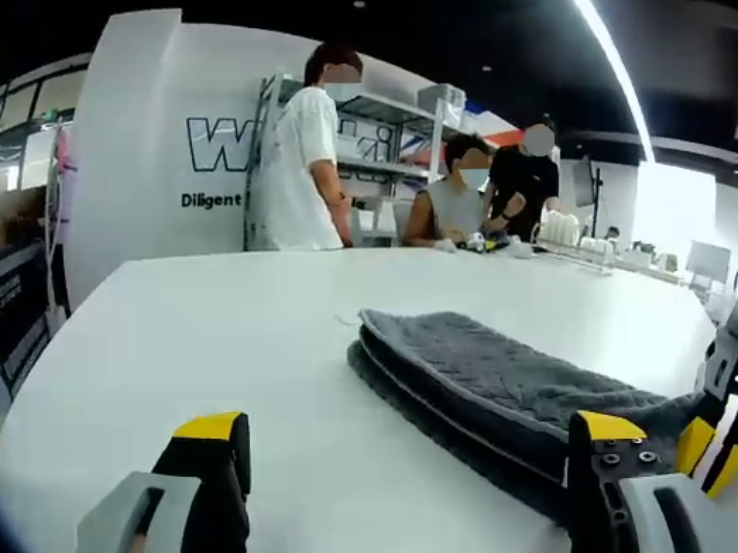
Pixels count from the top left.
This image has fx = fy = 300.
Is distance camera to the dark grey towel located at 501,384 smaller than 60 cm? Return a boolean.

True

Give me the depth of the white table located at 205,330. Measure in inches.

Roughly 13 in.

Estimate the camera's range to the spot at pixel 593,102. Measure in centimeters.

Roughly 269 cm.

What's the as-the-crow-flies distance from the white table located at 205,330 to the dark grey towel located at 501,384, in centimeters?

Roughly 34 cm.

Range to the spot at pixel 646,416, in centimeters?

Roughly 13 cm.

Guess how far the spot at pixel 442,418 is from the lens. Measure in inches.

Roughly 8 in.

